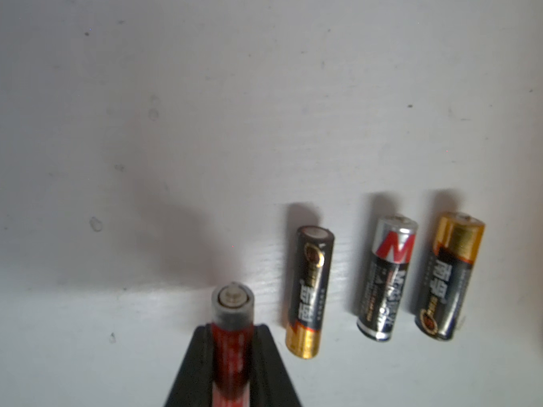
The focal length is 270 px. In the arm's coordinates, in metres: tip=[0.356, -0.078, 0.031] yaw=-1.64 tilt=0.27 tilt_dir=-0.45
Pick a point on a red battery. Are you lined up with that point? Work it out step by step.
Red battery: pixel (232, 307)
Spot straight below the gripper: (233, 336)
Gap right in the image ≈ -0.001 m
Gap up in the image ≈ 0.019 m
Image right, in the arm's axes = (cos(yaw), sin(yaw)) = (cos(-1.64), sin(-1.64)) = (-0.069, -0.998)
Image up, in the arm's axes = (-sin(yaw), cos(yaw)) = (0.998, -0.069)
Move = gap right · image right + gap up · image up = -0.001 · (-0.069, -0.998) + 0.019 · (0.998, -0.069) = (0.019, 0.000) m
Target = tip + move = (0.356, -0.078) + (0.019, 0.000) = (0.375, -0.078) m
Length of the move = √(0.019² + 0.000²) = 0.019 m
Lined up (within 0.02 m)? 0.019 < 0.02, so yes
